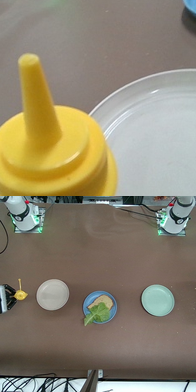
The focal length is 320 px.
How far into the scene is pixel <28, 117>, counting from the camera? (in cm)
9.0
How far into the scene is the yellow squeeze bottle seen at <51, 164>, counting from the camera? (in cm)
8.7
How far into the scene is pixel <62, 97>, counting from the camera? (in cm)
44.9
